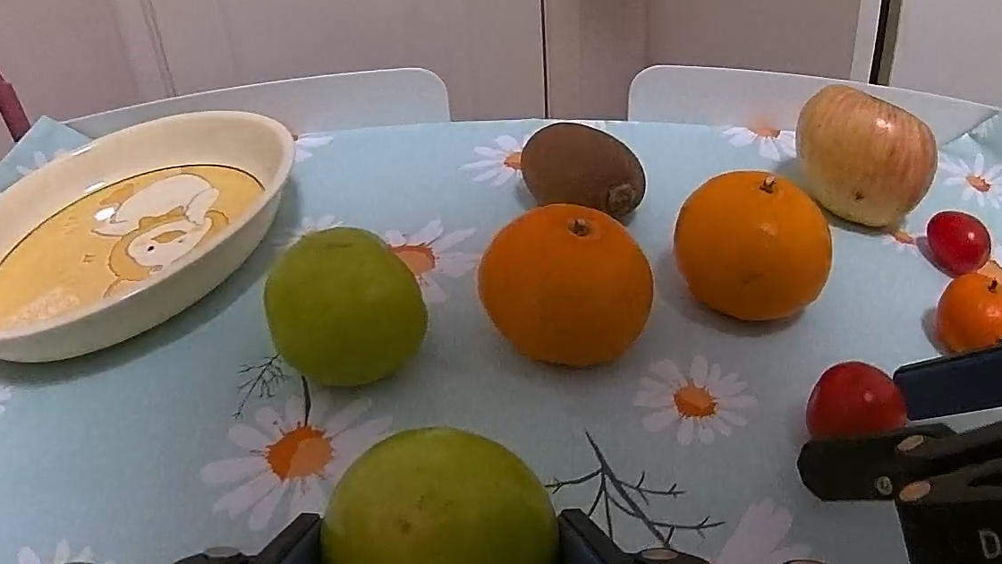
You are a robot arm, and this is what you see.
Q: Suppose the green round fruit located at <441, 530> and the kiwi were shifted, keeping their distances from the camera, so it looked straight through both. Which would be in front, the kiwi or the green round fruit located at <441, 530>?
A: the green round fruit
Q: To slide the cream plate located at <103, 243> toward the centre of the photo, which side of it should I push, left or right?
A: left
